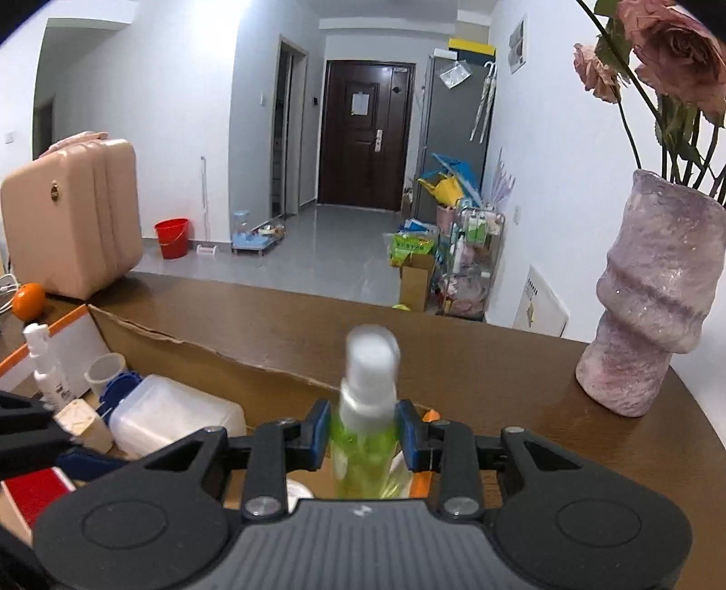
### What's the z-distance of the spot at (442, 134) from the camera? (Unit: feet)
Approximately 7.5ft

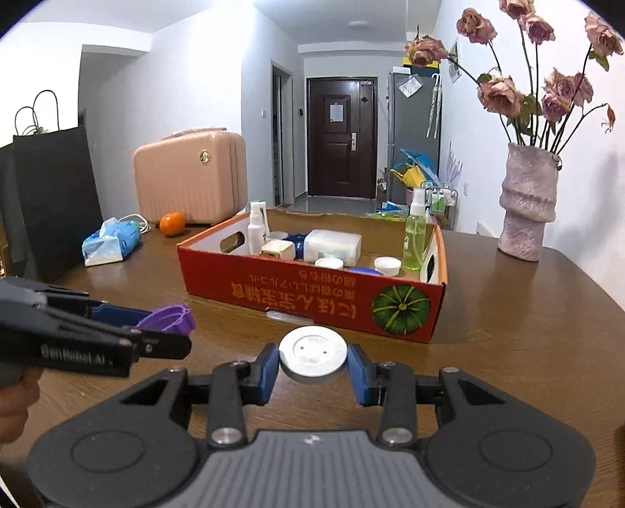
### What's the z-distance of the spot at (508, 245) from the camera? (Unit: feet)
Approximately 1.7ft

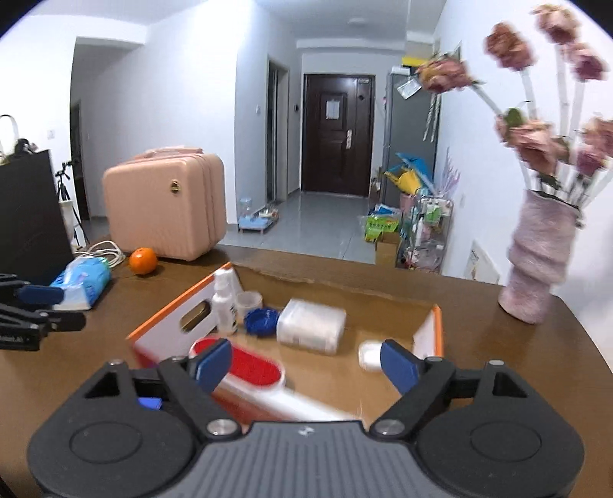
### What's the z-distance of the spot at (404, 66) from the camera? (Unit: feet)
Approximately 7.4ft

